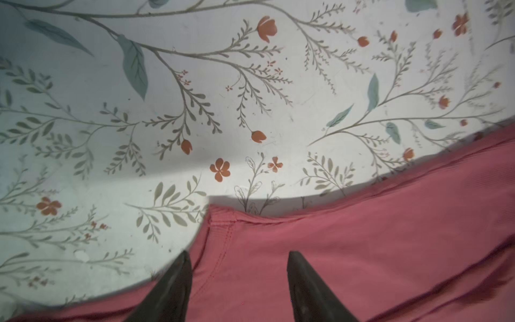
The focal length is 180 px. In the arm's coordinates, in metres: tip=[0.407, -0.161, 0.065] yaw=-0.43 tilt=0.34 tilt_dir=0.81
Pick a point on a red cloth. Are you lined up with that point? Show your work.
Red cloth: pixel (410, 247)
Spot straight below the gripper: (234, 215)
Offset right in the picture ~ 0.173 m
Offset up in the picture ~ -0.042 m
Picture right, in the arm's axes = (cos(yaw), sin(yaw)) = (cos(-0.43), sin(-0.43)) = (0.909, -0.417)
Picture up, in the arm's axes = (-sin(yaw), cos(yaw)) = (0.417, 0.909)
Move = offset right * picture right + offset up * picture up = 0.173 * (0.909, -0.417) + (-0.042) * (0.417, 0.909) = (0.140, -0.110) m
Target = tip + move = (0.407, -0.161) + (0.140, -0.110) = (0.547, -0.271) m
Length of the move = sqrt(0.140**2 + (-0.110)**2) = 0.178 m
Lined up (within 0.02 m)? 0.178 >= 0.02, so no
